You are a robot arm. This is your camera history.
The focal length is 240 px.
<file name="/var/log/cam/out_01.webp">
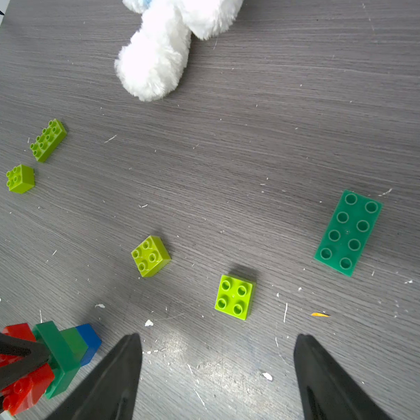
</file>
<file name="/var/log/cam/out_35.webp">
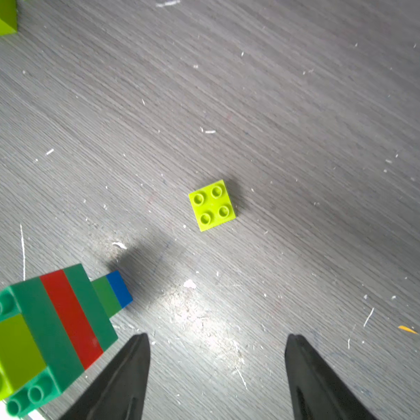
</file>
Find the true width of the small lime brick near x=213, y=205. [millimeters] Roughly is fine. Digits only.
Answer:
31
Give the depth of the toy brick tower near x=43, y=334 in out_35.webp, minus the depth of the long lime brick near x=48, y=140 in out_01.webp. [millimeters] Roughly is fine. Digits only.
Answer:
-253
